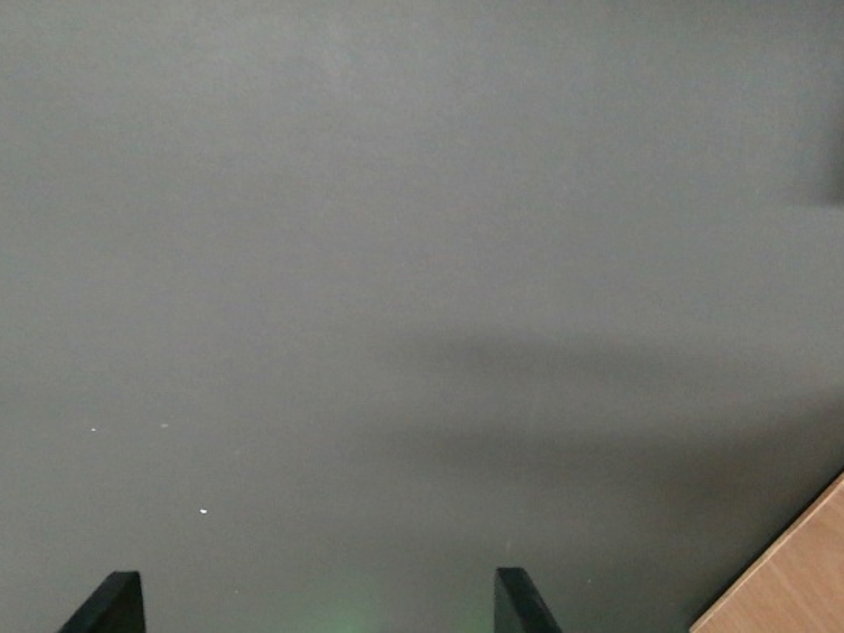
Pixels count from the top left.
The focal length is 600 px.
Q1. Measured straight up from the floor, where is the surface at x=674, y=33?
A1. Approximately 0.0 centimetres

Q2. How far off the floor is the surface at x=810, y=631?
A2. Approximately 9.7 centimetres

